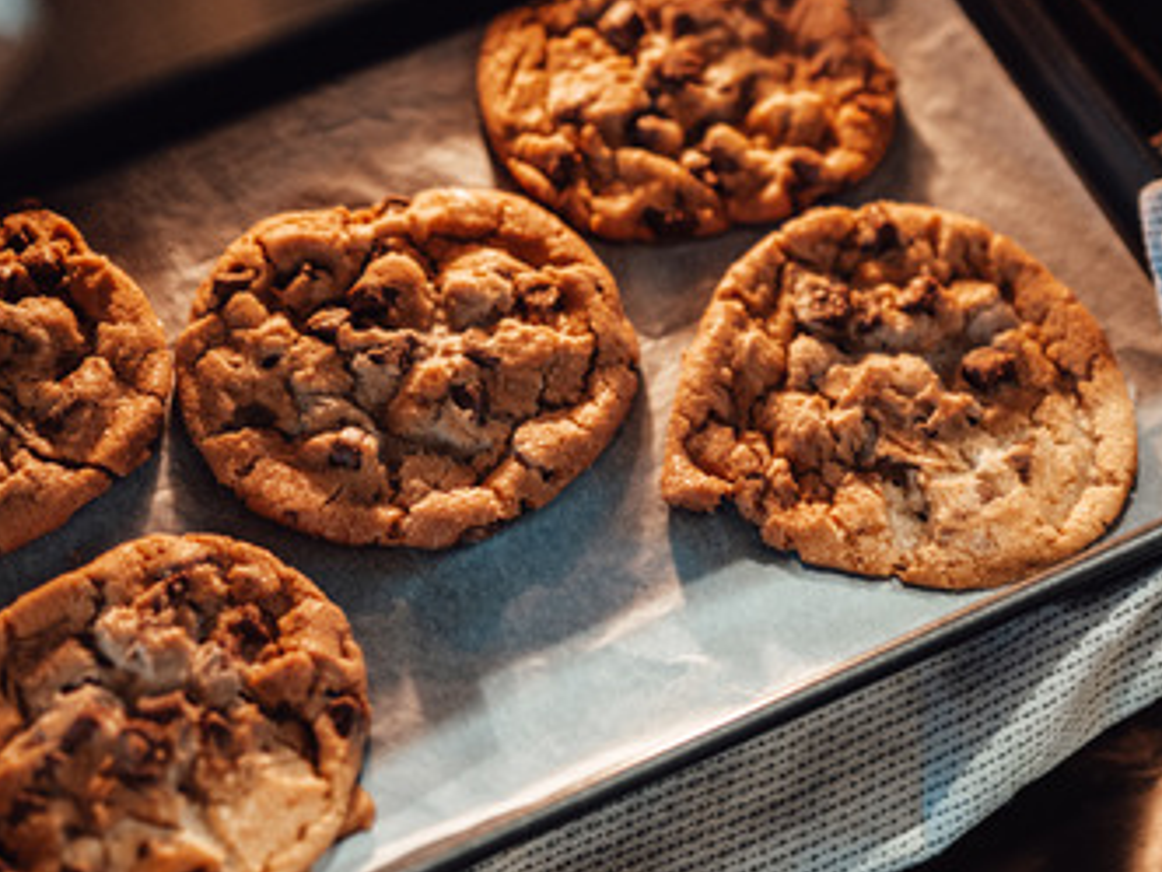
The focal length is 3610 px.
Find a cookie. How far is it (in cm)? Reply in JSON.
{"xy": [904, 400], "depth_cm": 94.1}
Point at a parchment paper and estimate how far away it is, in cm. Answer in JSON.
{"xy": [488, 614], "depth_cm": 91.0}
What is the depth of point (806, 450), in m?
0.93
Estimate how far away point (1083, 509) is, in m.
0.92
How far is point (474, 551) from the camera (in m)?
0.92
